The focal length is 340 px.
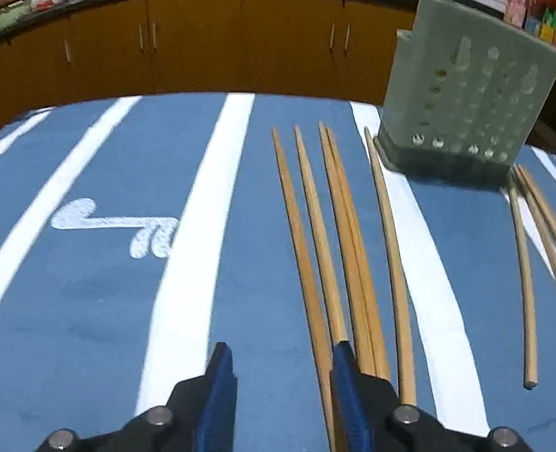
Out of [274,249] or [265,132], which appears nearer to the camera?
[274,249]

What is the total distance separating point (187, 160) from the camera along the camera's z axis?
25.7 centimetres

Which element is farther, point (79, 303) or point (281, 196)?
point (281, 196)

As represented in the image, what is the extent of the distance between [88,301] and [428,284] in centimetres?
19.0

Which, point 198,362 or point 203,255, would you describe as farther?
point 203,255

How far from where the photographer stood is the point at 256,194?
9.00 inches

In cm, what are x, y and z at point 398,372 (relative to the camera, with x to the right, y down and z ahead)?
(5.6, 6.6, 13.7)

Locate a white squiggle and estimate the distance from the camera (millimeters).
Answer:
[111,223], 201 millimeters

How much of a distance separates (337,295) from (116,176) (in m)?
0.188

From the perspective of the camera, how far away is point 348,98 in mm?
1383

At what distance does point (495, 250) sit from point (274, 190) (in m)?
0.165

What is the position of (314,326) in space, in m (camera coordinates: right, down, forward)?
(0.017, 0.047, 0.153)

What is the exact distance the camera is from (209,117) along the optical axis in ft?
1.035

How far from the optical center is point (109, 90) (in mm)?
1340

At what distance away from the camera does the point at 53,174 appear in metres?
0.244

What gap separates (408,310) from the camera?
0.165 m

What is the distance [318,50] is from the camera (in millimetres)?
1238

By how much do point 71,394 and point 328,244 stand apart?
161 millimetres
